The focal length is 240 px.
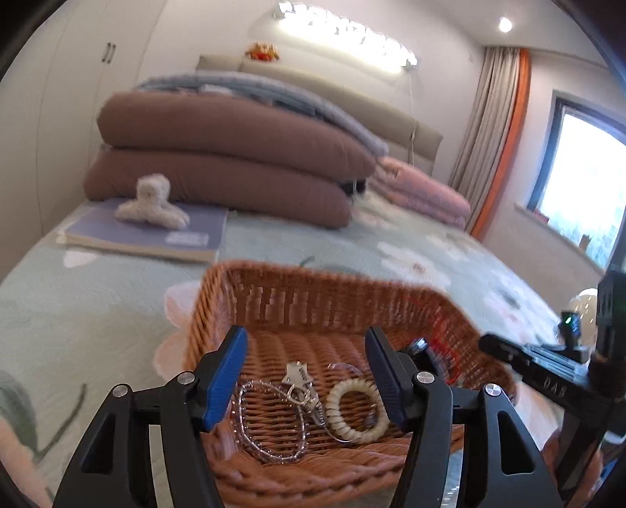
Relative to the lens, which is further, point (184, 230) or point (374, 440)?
point (184, 230)

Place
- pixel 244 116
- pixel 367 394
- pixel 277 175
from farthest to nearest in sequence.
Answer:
pixel 277 175
pixel 244 116
pixel 367 394

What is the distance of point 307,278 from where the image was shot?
0.228m

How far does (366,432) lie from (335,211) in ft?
1.477

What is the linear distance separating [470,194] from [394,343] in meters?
2.125

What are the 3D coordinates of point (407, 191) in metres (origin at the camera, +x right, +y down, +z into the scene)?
(0.507, -0.391, 1.127)

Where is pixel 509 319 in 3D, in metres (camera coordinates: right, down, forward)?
(0.498, 0.129, 0.435)

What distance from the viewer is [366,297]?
0.826 feet

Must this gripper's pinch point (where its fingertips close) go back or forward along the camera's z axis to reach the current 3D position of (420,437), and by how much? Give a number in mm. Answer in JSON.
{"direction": "back", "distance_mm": 84}

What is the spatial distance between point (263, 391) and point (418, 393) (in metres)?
0.131

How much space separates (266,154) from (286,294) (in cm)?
32.7

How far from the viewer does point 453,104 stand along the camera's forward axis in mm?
1540

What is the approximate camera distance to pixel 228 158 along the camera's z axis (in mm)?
414

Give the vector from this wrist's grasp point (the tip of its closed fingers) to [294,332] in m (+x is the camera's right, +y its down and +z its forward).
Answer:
(-0.014, 0.029, 0.101)

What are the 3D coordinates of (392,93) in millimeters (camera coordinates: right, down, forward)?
(657, -1362, 1449)

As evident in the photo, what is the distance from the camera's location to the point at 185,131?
1.158 ft

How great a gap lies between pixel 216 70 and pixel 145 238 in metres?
1.415

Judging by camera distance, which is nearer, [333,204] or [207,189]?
[207,189]

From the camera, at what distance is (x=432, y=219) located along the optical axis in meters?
1.207

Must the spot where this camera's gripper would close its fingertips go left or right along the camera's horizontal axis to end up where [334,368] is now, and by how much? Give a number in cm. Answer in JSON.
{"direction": "right", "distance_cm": 2.3}

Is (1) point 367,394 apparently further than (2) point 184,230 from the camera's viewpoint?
No

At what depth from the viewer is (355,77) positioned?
134.5cm

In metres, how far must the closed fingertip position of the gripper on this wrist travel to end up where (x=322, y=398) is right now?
0.077

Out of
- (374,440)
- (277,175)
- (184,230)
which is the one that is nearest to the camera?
(374,440)

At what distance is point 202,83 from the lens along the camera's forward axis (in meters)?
0.391

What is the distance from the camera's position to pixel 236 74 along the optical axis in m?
0.419

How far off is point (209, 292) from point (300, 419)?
11.3 centimetres
